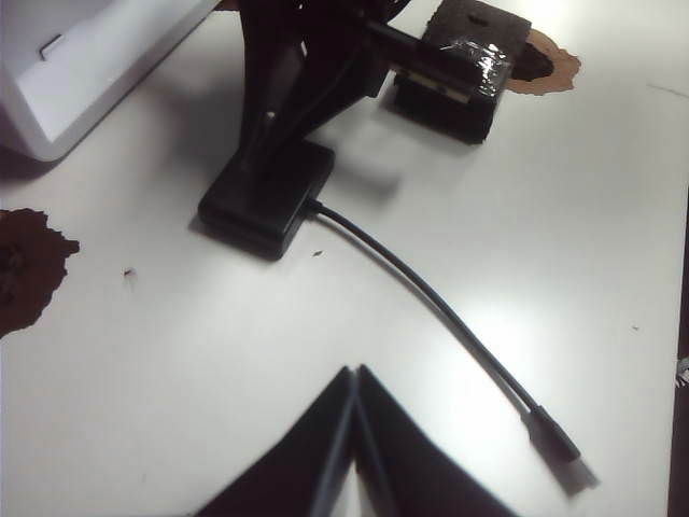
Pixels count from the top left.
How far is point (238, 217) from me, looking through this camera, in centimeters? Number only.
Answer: 25.3
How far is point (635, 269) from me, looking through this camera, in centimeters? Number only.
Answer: 28.9
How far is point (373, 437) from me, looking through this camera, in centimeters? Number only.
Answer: 7.5
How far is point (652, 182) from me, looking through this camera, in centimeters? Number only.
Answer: 32.4
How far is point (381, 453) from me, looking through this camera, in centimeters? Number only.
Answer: 7.0
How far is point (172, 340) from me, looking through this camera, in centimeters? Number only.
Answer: 24.1
